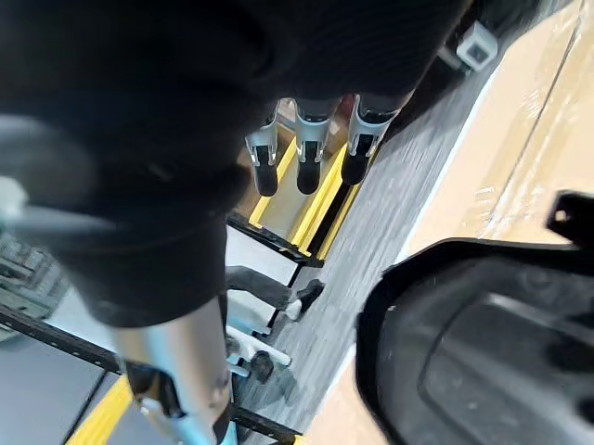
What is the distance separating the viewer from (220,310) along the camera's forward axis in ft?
0.25

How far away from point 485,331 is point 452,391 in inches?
2.02

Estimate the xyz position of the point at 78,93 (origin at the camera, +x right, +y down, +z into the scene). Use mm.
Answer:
(-33, -22, 44)

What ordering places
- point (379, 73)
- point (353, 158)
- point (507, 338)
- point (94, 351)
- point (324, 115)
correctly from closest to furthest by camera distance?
point (379, 73) → point (324, 115) → point (353, 158) → point (507, 338) → point (94, 351)

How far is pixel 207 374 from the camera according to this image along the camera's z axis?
79mm

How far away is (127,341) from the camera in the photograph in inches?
2.64

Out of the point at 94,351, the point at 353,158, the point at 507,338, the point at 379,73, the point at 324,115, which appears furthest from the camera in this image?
the point at 94,351

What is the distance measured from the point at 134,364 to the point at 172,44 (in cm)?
7.3

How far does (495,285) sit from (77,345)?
815mm

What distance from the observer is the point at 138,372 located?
0.07m

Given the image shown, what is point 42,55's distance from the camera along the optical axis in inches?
1.55

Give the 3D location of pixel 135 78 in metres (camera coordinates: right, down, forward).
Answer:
(-0.024, -0.024, 0.044)

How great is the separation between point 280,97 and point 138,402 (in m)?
0.09

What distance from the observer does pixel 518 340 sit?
0.19 meters

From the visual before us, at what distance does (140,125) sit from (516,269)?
0.838ft

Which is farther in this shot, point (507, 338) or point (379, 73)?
point (507, 338)

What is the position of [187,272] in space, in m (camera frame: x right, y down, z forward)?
(-0.024, 0.009, 0.064)

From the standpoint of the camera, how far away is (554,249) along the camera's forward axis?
179 mm

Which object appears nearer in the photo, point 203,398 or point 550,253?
point 203,398

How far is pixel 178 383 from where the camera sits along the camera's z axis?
0.07m

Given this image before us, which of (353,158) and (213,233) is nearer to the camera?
(213,233)

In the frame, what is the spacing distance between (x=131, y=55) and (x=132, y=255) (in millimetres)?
35

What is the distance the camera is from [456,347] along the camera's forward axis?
8.79 inches
